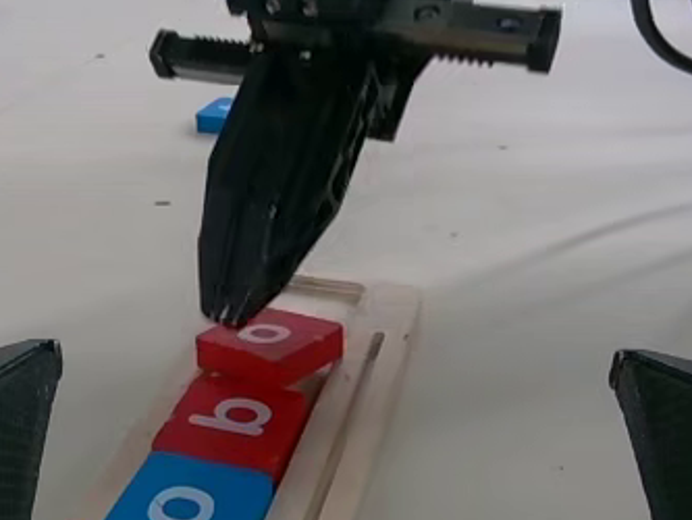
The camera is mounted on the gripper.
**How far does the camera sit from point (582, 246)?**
13.1 in.

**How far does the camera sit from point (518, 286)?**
11.9 in.

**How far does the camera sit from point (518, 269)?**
12.4 in.

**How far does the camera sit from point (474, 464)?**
8.6 in.

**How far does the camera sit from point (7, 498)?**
3.1 in.

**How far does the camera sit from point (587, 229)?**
13.6 in.

